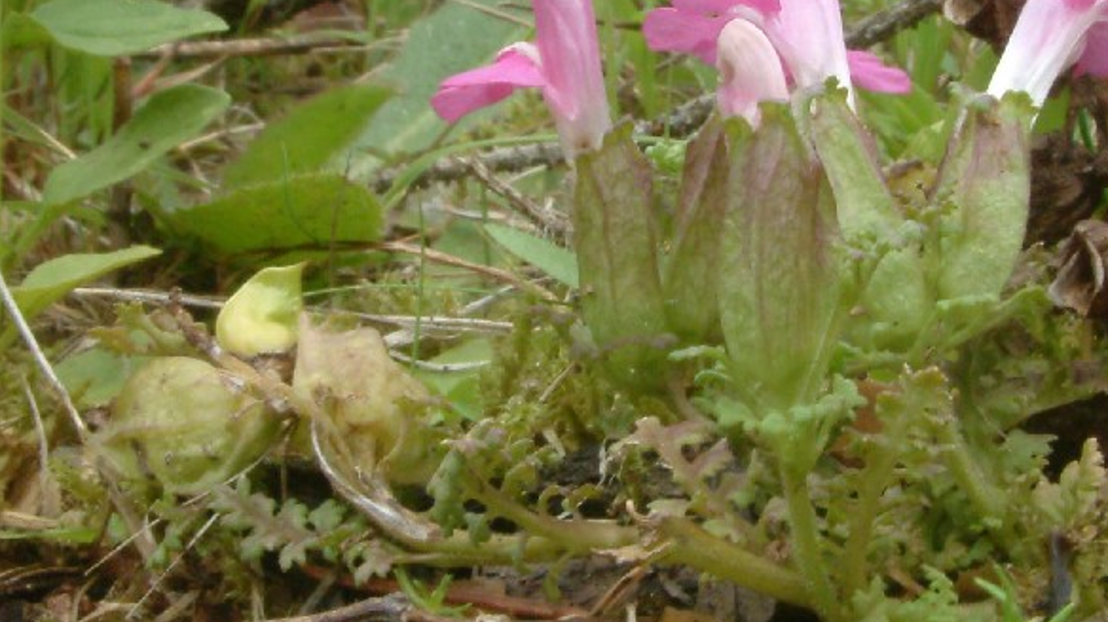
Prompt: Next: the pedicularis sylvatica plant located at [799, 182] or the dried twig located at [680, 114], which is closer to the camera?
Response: The pedicularis sylvatica plant

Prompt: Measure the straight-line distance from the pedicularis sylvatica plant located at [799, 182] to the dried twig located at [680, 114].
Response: 1.7 in

